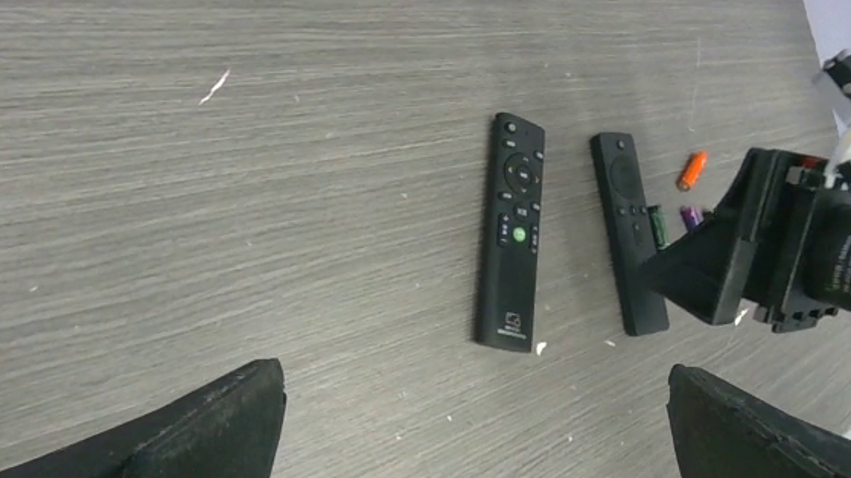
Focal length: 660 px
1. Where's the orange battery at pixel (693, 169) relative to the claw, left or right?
right
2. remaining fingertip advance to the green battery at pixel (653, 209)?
29.8cm
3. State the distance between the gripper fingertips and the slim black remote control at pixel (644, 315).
34.8cm
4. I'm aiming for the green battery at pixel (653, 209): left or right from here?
right
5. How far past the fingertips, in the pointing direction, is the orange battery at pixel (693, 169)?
34.7cm
